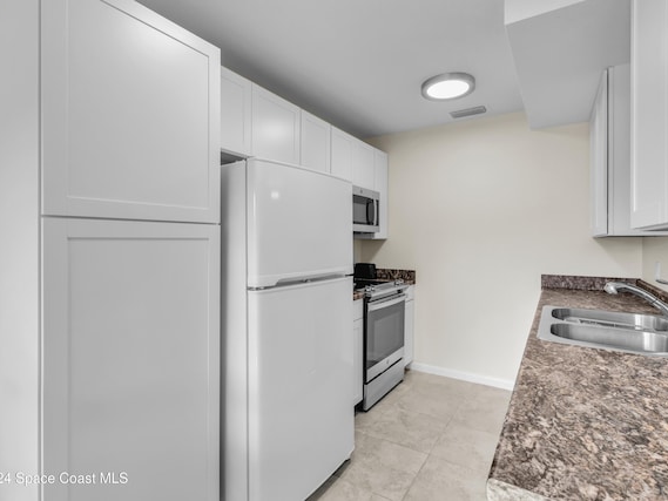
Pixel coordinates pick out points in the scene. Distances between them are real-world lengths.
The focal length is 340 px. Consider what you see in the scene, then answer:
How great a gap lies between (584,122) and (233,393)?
3.12m

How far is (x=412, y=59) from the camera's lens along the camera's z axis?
6.95 ft

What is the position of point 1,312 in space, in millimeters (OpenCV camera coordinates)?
(-1083, 203, 1156)

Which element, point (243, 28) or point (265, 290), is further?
point (243, 28)

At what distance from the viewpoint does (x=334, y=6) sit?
5.38 ft

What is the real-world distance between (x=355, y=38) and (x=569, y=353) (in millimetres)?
1833

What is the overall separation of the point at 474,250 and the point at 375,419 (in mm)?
1716

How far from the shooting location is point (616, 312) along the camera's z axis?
1786mm

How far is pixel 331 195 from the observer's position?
1.89 metres

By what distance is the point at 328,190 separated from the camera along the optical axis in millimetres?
1861

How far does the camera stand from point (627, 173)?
1718 millimetres

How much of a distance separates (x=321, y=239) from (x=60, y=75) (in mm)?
1173

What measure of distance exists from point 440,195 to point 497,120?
2.63 ft

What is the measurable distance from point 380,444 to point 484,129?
2717 millimetres

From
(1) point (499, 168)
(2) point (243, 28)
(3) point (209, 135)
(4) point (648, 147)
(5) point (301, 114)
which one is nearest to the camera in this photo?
(4) point (648, 147)

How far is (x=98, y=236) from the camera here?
3.54 feet

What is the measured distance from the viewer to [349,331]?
2.04m

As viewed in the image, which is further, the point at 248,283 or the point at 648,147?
the point at 248,283

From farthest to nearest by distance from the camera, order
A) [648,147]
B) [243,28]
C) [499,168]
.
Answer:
[499,168] > [243,28] > [648,147]

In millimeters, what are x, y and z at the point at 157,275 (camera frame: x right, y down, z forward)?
(-620, 87, 1234)

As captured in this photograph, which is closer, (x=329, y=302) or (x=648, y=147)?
(x=648, y=147)

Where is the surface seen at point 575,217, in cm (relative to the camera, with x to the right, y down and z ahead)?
(196, -27, 272)

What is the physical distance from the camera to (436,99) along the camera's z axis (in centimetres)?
258
